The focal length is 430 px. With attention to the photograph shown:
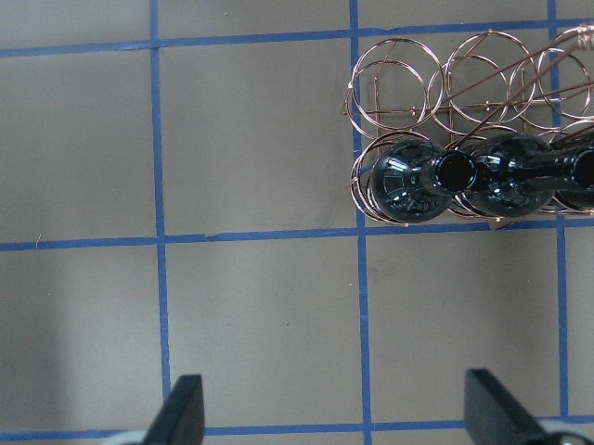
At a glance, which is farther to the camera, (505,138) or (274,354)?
(274,354)

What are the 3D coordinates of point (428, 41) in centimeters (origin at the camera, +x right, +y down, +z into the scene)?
(15.1, -21.4, 51.4)

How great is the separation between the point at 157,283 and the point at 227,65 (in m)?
0.279

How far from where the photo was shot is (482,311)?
1.695 ft

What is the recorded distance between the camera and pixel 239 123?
52.0 cm

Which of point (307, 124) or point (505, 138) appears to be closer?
point (505, 138)

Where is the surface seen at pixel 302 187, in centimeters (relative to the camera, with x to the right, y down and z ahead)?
(-0.1, -3.9, 52.0)

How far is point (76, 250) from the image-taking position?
20.76 inches

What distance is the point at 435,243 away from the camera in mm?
517

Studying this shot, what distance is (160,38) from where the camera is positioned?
1.705ft

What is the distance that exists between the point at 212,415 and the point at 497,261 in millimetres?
395

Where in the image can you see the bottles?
[418,181]

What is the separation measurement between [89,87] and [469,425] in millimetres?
545

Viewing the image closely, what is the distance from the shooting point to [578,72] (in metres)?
0.510

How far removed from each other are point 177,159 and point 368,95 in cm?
24.3

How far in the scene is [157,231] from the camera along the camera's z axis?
0.524m

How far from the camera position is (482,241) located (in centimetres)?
51.5
